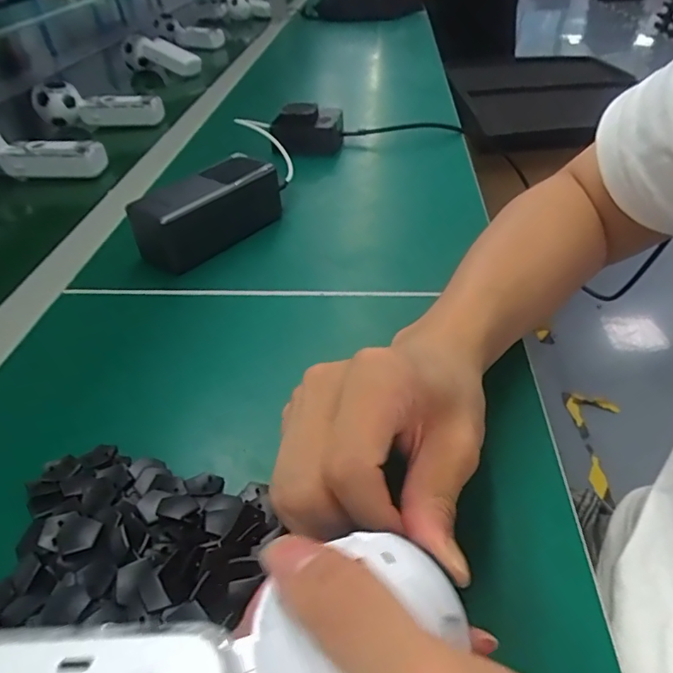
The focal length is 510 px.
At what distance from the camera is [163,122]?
0.791 m

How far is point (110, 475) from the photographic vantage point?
0.261 meters

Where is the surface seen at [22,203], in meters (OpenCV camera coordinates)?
(-0.388, -0.164, 0.636)

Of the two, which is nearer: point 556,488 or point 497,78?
point 556,488

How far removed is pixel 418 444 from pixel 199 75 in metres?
1.015

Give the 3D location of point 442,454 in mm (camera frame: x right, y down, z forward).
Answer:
(41, 45, 197)

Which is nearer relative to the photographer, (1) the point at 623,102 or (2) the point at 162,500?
(2) the point at 162,500

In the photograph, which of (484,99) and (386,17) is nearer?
(484,99)

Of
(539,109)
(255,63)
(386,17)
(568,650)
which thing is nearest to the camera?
(568,650)

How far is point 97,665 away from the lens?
0.442 ft

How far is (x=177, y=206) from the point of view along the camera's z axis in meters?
0.412

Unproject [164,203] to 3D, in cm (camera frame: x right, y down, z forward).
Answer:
(-13.8, -10.6, 41.2)

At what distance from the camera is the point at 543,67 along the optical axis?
4.820 feet

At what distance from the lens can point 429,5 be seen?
1.291 metres

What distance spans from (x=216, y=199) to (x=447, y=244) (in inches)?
17.13

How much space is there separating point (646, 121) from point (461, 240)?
19.18 inches

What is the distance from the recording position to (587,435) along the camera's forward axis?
119.8 centimetres

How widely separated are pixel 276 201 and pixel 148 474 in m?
0.294

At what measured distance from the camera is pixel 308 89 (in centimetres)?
126.1

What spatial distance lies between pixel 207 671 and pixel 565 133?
1.200 m

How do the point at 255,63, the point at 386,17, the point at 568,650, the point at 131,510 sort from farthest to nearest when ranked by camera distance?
the point at 386,17 → the point at 255,63 → the point at 131,510 → the point at 568,650

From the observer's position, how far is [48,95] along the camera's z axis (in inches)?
29.02

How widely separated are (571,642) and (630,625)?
13.9cm
